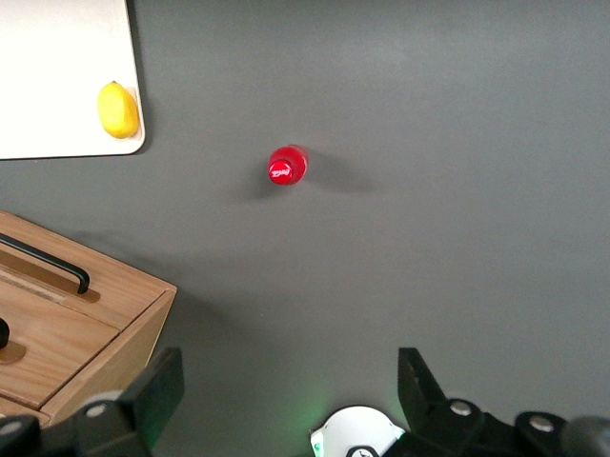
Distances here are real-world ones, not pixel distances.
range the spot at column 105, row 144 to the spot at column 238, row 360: 45 cm
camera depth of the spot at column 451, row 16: 55 cm
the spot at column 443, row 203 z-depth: 62 cm
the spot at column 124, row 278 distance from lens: 61 cm
